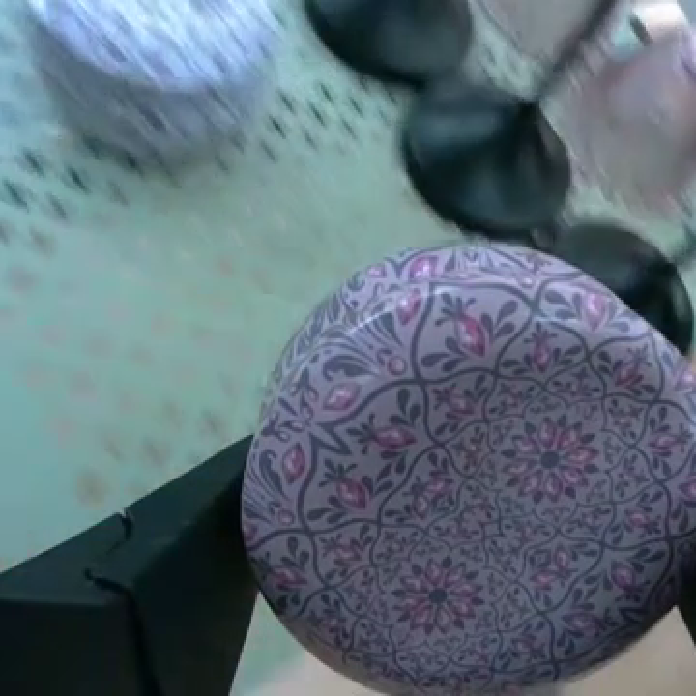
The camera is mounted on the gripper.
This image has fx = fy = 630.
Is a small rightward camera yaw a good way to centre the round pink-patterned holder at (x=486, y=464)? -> yes
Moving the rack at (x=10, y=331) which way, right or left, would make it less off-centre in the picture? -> right
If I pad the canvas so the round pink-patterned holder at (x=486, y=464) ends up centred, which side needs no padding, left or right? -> left
